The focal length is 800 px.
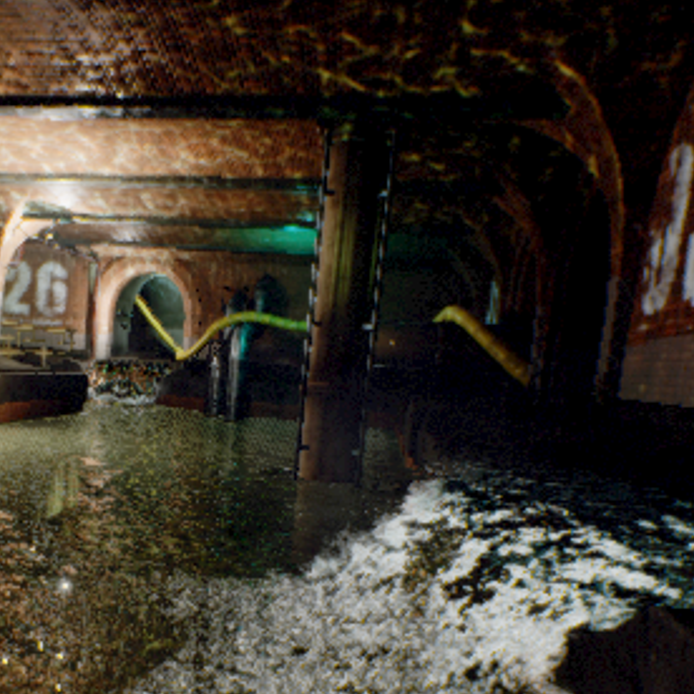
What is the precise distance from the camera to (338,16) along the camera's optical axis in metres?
10.1

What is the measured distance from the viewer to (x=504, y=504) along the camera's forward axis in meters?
5.93

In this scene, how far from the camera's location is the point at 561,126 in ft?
40.8

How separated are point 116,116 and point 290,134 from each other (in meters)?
3.56

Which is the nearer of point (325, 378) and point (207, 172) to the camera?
point (325, 378)

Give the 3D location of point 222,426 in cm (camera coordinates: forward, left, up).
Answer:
(2831, 449, -286)

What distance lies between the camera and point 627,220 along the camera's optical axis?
38.4 ft

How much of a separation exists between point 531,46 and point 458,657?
7.48m

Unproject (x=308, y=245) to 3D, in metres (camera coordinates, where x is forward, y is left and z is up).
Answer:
(26.53, 1.45, 3.04)

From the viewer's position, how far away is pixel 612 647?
8.62 feet

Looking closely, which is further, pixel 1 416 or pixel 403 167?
pixel 1 416

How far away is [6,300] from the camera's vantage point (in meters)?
32.0

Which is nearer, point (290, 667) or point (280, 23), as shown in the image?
point (280, 23)

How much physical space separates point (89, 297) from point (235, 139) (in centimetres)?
1868

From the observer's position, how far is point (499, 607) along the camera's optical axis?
5.26 meters

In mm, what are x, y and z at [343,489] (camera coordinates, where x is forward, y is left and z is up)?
(14271, 127, -2543)

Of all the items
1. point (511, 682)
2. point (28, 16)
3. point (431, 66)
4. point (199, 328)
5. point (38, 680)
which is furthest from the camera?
point (199, 328)

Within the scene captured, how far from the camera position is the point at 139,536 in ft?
80.4

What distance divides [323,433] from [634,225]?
5.55 metres

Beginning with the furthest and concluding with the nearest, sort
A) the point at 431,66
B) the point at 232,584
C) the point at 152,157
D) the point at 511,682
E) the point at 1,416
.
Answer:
the point at 232,584
the point at 1,416
the point at 152,157
the point at 431,66
the point at 511,682

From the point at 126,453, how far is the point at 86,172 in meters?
15.2

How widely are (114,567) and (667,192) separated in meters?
16.1

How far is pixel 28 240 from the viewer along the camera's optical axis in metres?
24.8
